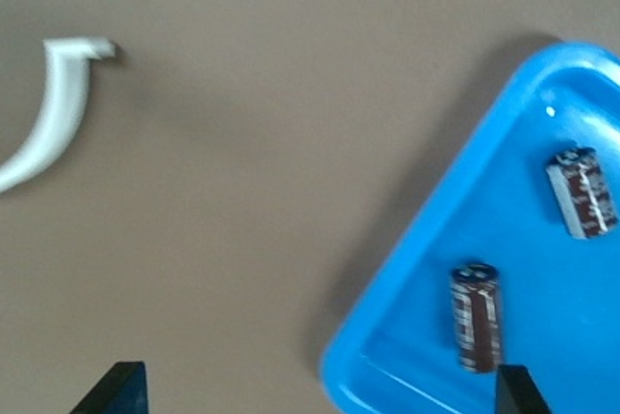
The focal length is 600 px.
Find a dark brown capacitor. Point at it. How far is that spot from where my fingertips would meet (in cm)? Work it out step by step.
Where the fingertips would meet: pixel (321, 396), depth ≈ 16.4 cm
Dark brown capacitor: pixel (473, 281), depth ≈ 35.1 cm
Ahead = object depth - fingertip depth = 35.1 - 16.4 = 18.7 cm
Right of the fingertips ≈ 7.8 cm
Down from the fingertips ≈ 0.2 cm
Distance = √(ahead² + right² + down²) = √(18.7² + 7.8² + 0.2²) = 20.3 cm
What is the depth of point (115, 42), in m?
0.35
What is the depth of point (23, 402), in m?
0.41
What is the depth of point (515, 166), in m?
0.36
